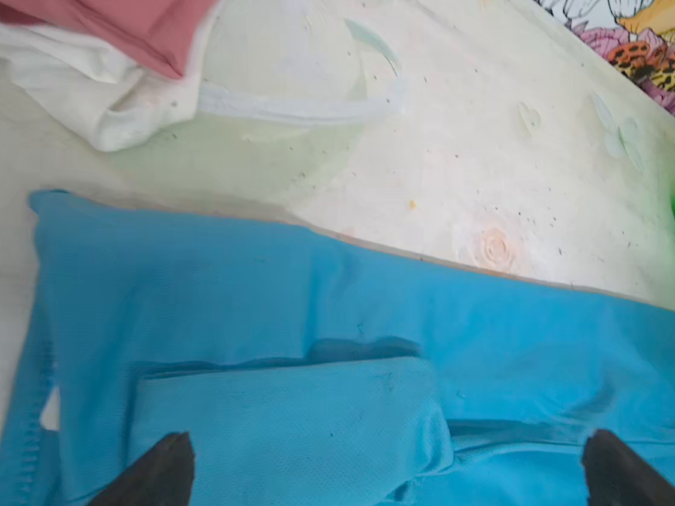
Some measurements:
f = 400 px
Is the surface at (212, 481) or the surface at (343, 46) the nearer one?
The surface at (212, 481)
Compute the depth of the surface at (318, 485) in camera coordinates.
Approx. 19.0 centimeters
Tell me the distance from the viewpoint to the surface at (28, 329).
Approx. 18.5 centimeters
